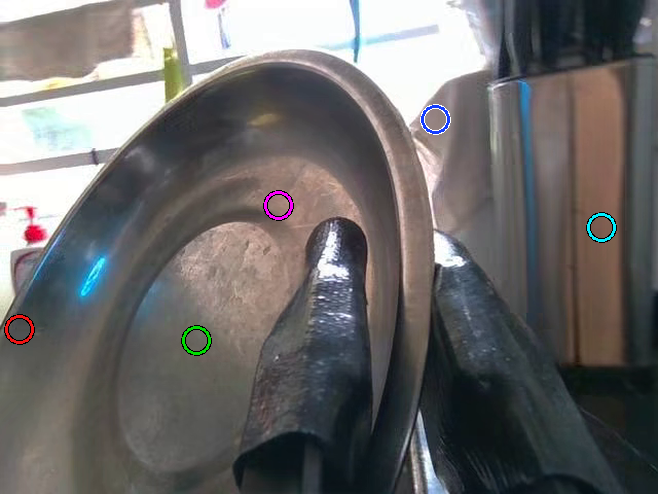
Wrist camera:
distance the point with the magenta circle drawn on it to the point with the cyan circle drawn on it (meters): 0.260
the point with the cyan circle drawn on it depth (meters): 0.296
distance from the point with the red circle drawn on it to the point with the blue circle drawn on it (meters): 0.390
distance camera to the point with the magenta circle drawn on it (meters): 0.154
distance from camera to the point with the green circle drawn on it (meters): 0.151
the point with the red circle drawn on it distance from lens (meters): 0.176
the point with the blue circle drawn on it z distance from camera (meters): 0.429
